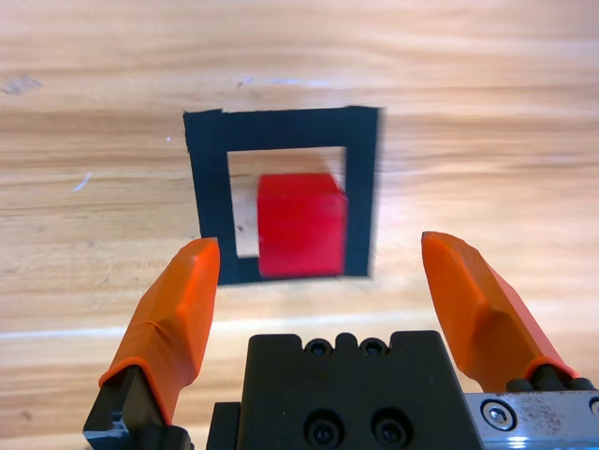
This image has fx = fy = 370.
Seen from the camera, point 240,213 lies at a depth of 8.3in.
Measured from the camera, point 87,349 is 9.4in away.
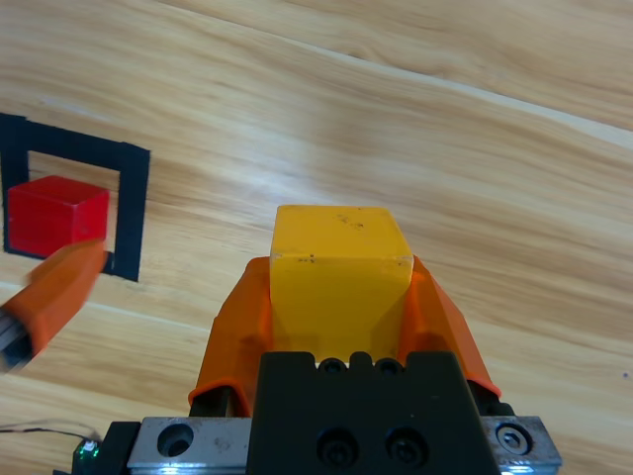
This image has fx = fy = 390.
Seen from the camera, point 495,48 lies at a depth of 9.0in.
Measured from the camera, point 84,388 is 13.2in away.
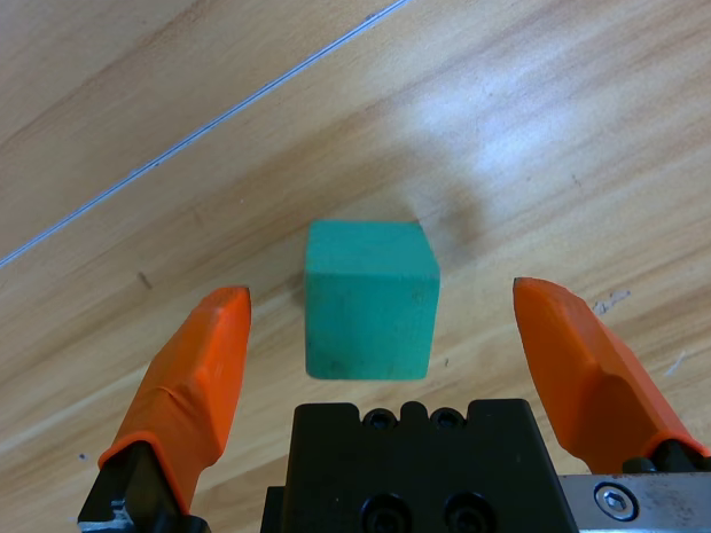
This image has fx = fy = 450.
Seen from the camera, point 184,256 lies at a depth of 6.7in.
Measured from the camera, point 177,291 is 6.9in away.
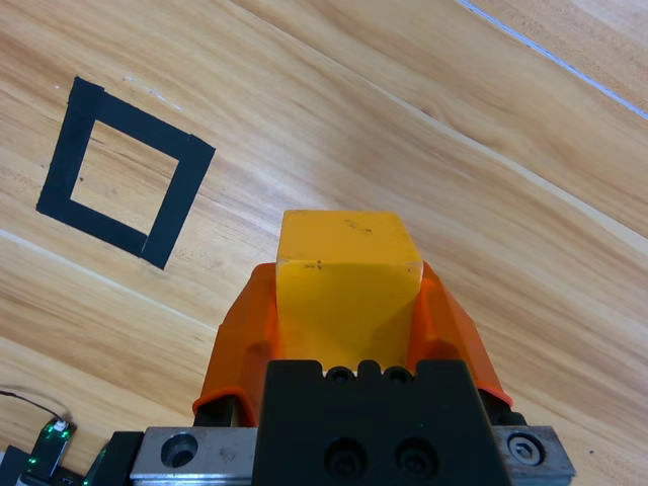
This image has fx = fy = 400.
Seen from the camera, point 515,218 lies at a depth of 11.2in.
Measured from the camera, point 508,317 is 12.2in away.
